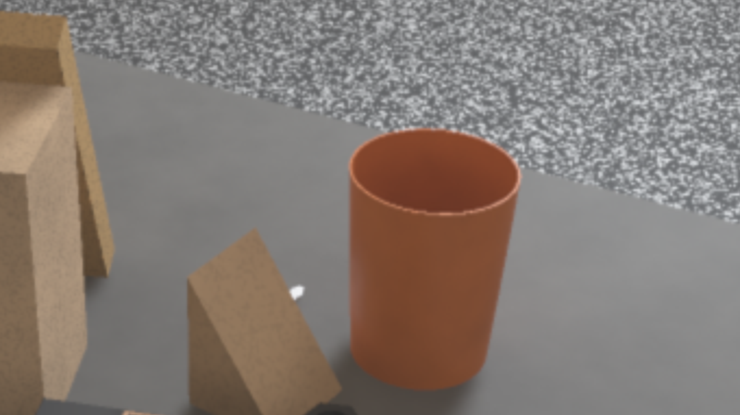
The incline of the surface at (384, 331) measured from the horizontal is 87 degrees.
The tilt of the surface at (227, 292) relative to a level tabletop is 54 degrees.
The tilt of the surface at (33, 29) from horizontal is 22 degrees.
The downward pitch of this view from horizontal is 31 degrees.
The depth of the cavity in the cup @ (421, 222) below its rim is 9.8 centimetres.
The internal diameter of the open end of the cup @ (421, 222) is 7.7 centimetres.
